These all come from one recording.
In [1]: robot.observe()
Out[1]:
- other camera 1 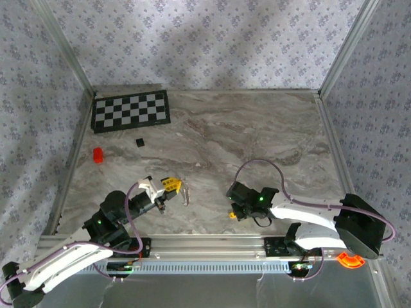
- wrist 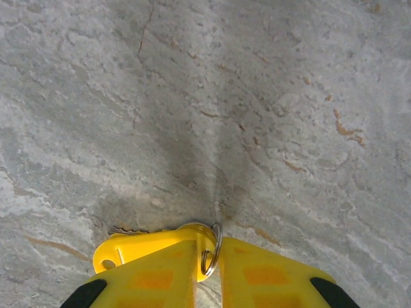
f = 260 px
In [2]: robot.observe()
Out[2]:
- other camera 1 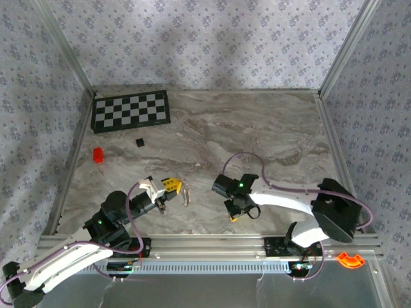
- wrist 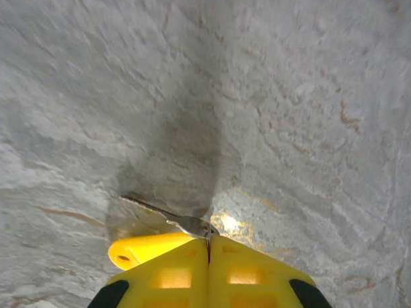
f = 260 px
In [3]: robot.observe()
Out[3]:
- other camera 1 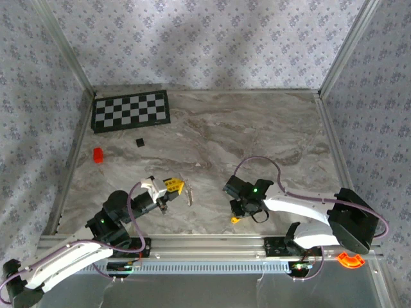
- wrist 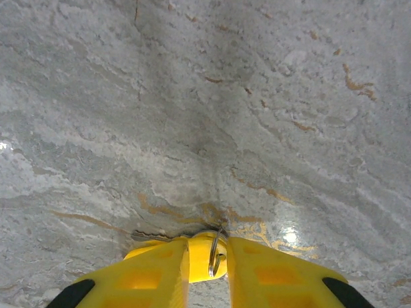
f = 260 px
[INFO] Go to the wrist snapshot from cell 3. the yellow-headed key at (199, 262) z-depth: 4.2 inches
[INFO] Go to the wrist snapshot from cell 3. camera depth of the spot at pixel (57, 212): 4.4 inches
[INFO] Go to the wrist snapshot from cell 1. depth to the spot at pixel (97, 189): 3.9 inches
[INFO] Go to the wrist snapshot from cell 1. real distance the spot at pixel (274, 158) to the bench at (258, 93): 0.9 inches
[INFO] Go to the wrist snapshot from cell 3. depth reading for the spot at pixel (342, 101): 3.4 inches
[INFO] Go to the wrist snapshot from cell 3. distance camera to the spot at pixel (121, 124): 3.8 inches
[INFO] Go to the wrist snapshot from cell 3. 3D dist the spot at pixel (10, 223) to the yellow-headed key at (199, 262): 3.5 inches
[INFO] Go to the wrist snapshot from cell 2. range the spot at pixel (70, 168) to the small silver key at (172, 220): 1.8 inches
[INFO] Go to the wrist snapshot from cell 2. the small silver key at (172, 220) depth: 4.4 inches
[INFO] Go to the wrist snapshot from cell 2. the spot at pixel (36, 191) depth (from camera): 4.1 inches
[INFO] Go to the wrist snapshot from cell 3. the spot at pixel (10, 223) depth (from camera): 4.6 inches
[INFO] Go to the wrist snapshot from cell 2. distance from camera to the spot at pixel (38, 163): 3.9 inches
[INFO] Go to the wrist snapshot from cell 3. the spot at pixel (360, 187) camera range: 3.8 inches
